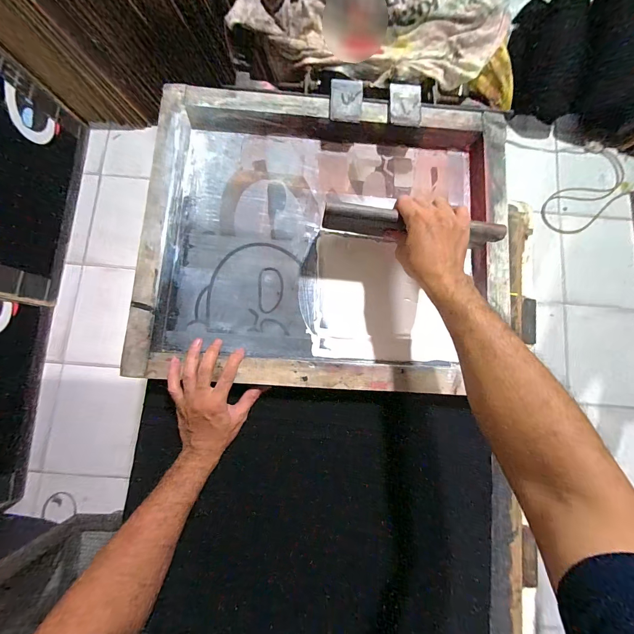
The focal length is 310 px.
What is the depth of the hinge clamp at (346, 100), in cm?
51.5
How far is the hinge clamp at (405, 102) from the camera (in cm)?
51.9
